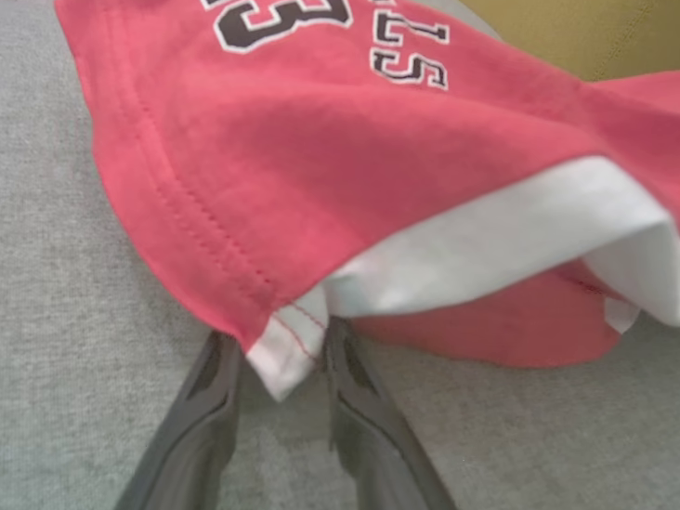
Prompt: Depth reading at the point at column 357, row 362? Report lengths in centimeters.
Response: About 8.7 centimeters

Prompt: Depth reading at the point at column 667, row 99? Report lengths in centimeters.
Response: About 17.6 centimeters

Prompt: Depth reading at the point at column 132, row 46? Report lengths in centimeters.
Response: About 11.5 centimeters

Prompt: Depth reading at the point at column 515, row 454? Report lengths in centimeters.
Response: About 11.5 centimeters

